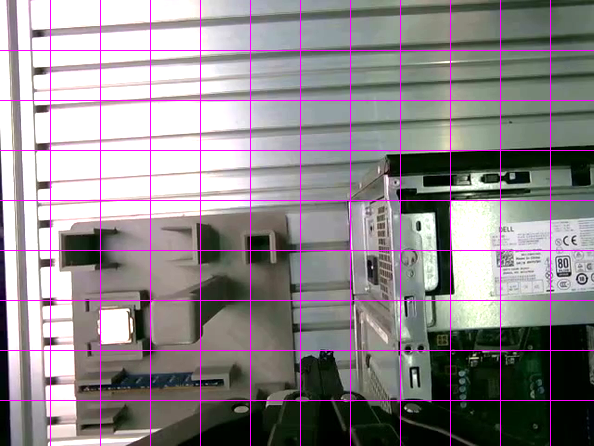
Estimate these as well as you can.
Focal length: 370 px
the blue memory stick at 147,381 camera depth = 13.7 inches
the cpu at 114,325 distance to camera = 13.8 inches
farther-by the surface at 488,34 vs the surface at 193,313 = 6.0 inches
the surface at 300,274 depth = 14.6 inches
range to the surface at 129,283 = 14.4 inches
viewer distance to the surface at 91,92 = 15.0 inches
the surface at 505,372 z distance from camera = 13.7 inches
